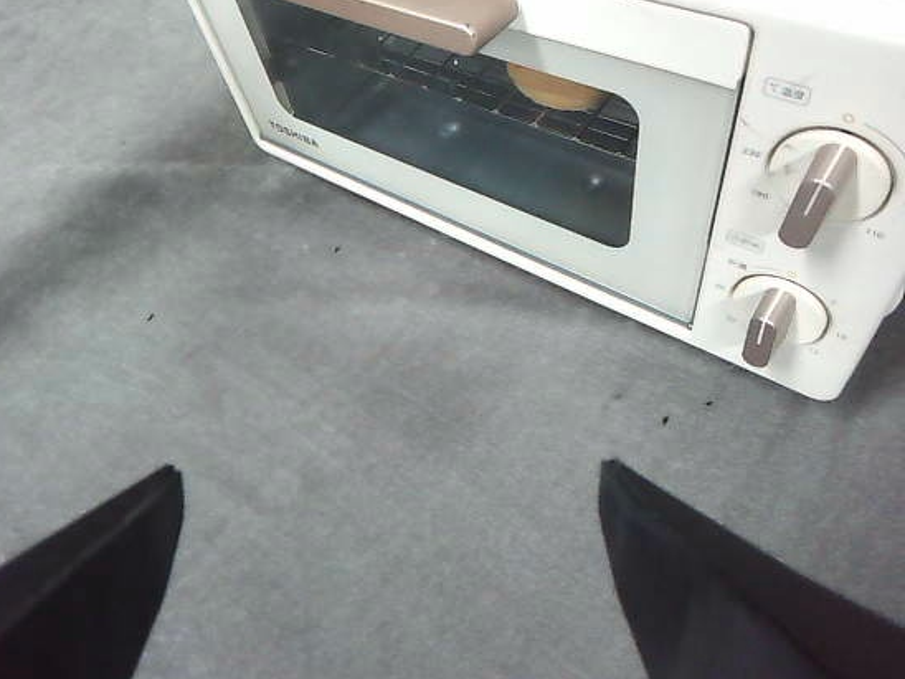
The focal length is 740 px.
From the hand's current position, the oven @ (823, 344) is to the right.
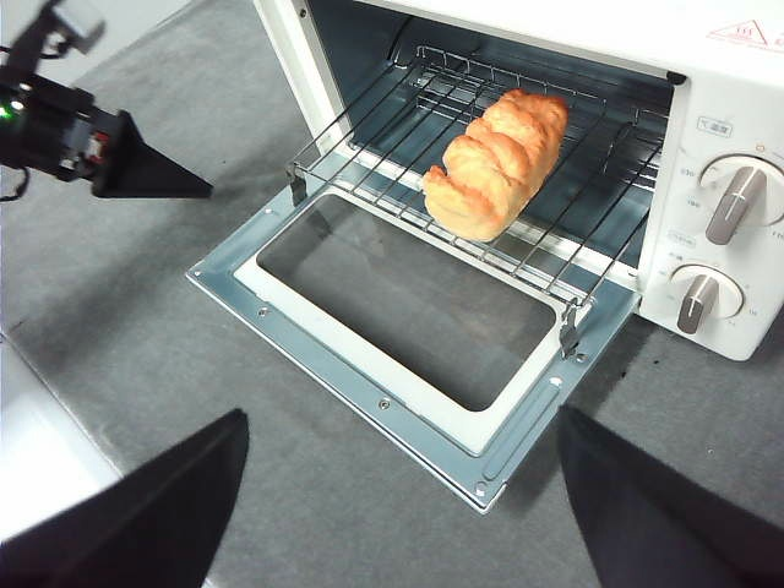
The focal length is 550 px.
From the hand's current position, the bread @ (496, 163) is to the right.
